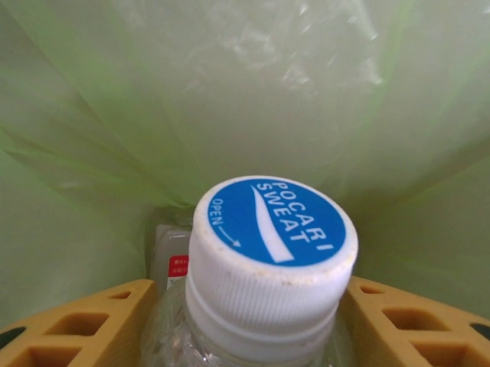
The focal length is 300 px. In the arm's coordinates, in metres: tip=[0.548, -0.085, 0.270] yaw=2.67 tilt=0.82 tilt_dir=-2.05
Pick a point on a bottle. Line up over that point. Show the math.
Bottle: at (272, 245)
Spot straight below the gripper: (244, 290)
Error right in the picture ≈ 0.006 m
Error up in the picture ≈ 0.009 m
Picture right, in the arm's axes = (cos(yaw), sin(yaw)) = (cos(2.67), sin(2.67)) = (-0.891, 0.454)
Picture up, in the arm's axes = (-sin(yaw), cos(yaw)) = (-0.454, -0.891)
Move = error right * picture right + error up * picture up = 0.006 * (-0.891, 0.454) + 0.009 * (-0.454, -0.891) = (-0.009, -0.005) m
Goal = tip + move = (0.548, -0.085) + (-0.009, -0.005) = (0.539, -0.090) m
Length of the move = sqrt((-0.009)^2 + (-0.005)^2) = 0.010 m
Lined up to begin with (within 0.02 m)? 0.010 < 0.02, so yes
